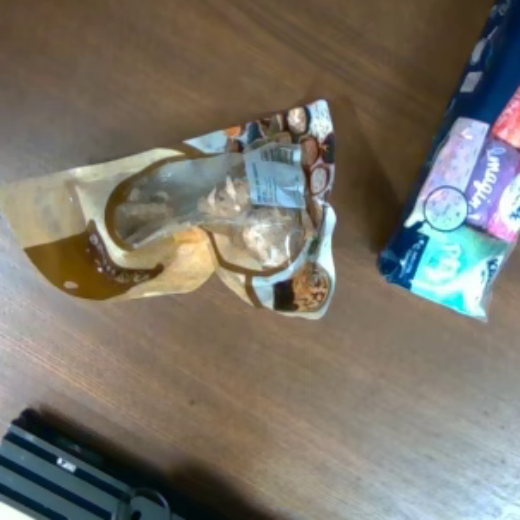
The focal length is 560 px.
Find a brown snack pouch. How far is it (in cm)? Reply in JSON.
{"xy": [138, 222], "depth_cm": 35.9}
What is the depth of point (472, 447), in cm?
41.6
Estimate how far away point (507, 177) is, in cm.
32.8
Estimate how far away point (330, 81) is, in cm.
38.0
